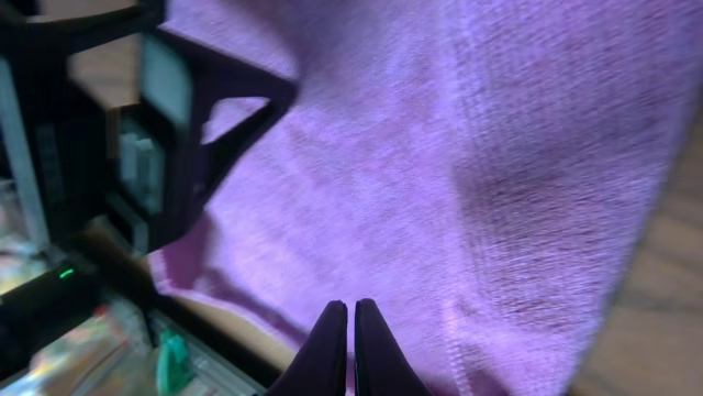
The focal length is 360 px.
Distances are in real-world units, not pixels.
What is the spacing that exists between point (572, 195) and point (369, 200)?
81mm

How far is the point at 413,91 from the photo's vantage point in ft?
0.446

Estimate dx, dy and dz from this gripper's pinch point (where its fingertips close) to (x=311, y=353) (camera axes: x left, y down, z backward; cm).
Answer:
(0.6, -0.7, 3.1)

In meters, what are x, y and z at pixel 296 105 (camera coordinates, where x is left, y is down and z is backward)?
(0.024, -0.042, -0.166)

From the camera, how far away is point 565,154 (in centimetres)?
11.9

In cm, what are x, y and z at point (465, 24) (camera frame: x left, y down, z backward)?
(-3.9, -5.7, -11.8)

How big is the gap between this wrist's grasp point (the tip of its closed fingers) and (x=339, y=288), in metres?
0.108

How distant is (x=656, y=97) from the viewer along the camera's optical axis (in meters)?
0.101

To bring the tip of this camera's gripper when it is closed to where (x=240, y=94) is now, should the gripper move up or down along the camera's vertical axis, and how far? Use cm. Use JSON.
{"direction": "up", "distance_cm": 6.7}

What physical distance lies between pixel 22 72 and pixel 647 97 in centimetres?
16.3

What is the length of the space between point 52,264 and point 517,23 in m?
0.439

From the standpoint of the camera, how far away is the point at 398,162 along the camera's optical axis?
151 mm

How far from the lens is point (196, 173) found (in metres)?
0.110

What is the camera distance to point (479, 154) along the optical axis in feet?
0.438

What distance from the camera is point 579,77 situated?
0.109 m

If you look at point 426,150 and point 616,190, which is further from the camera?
point 426,150

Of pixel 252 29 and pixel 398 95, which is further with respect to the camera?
pixel 252 29

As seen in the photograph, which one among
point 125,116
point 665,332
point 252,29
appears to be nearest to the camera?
point 125,116

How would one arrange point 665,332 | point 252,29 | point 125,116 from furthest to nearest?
point 252,29 → point 665,332 → point 125,116

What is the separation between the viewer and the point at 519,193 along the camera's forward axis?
13.2cm

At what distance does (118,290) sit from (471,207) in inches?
13.33

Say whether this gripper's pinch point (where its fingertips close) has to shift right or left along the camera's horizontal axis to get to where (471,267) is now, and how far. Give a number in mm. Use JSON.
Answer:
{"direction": "right", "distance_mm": 53}

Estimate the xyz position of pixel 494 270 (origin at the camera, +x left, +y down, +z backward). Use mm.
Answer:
(-61, 31, -148)

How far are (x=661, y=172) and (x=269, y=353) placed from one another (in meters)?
0.263

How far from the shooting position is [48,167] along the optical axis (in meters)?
0.095

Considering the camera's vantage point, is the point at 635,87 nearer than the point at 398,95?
Yes

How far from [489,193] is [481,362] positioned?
90 millimetres
